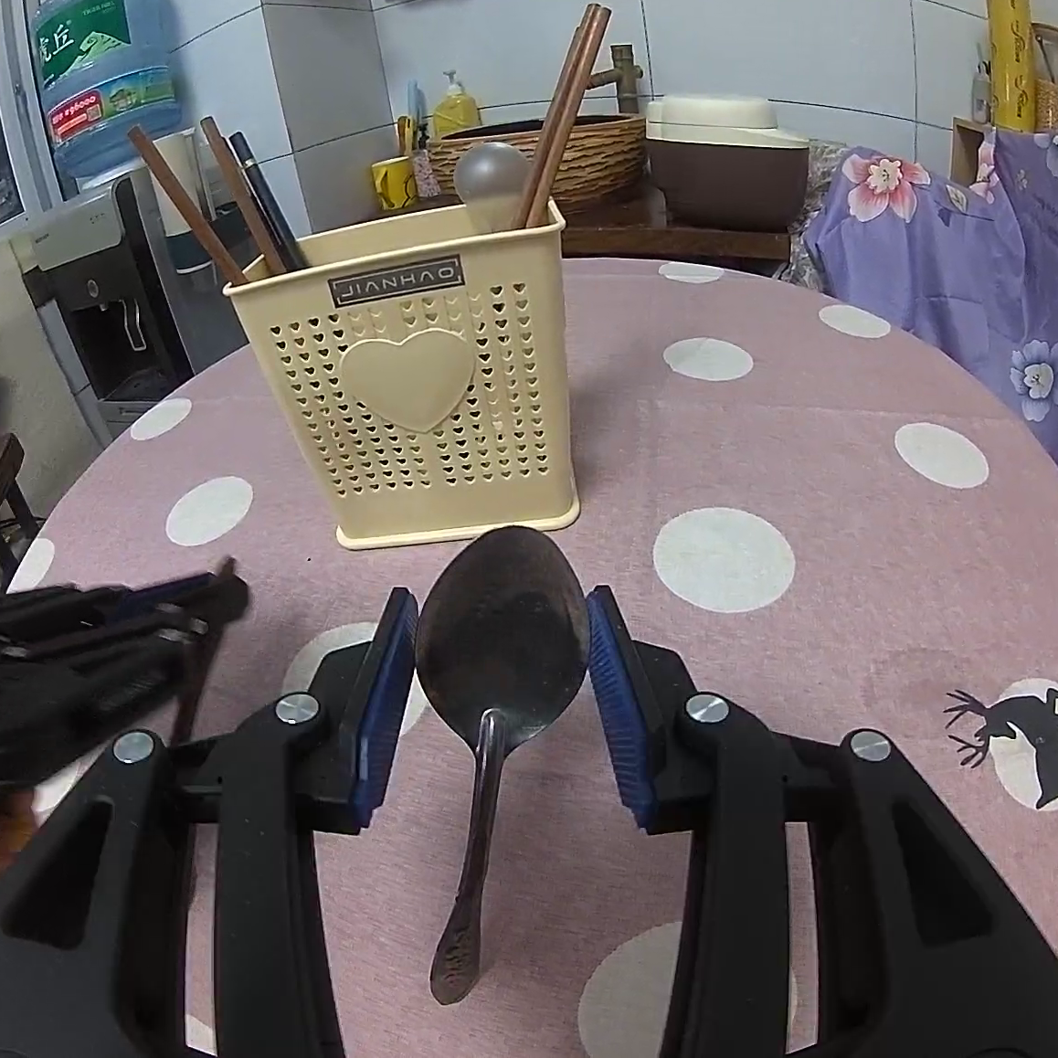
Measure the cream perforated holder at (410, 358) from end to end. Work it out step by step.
Real size ≈ 16.7 cm
Edge pixels: (390, 218), (424, 542)
Size in pixels = √((424 − 390)² + (542 − 218)²) = 326 px
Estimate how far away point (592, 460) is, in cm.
33.2
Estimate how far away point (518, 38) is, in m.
0.945
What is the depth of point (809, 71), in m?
0.813
